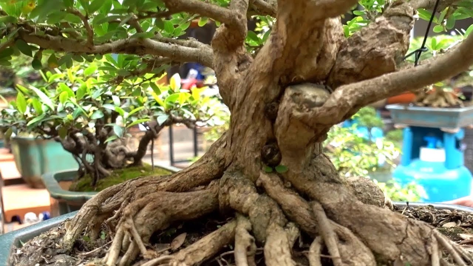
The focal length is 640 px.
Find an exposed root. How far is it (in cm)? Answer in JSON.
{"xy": [146, 188], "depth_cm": 76.2}
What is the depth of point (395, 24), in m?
0.683
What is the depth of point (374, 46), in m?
0.680
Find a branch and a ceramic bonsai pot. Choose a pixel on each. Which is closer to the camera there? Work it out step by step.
Branch: at (126, 48), depth: about 75.1 cm
Ceramic bonsai pot: at (68, 196), depth: about 102.0 cm
Depths: 75.1 < 102.0
Closer to the camera: branch
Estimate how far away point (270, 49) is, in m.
0.685
